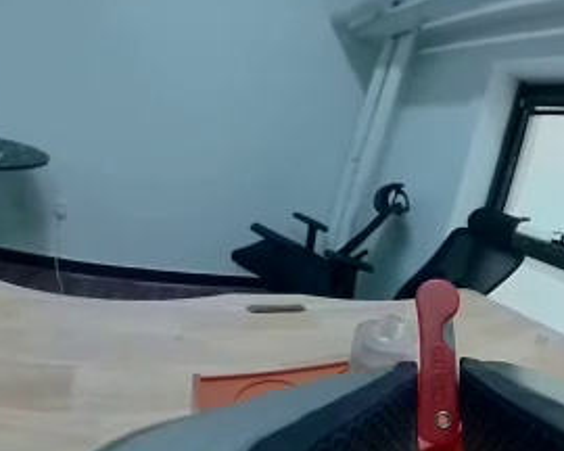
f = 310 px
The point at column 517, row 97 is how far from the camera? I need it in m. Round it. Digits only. 1.30
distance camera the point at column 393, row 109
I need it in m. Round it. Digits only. 1.99
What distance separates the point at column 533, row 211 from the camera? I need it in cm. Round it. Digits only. 124
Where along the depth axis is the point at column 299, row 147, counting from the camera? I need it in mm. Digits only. 2185
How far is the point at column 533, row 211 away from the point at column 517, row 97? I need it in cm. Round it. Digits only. 67
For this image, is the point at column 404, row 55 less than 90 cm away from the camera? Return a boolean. false
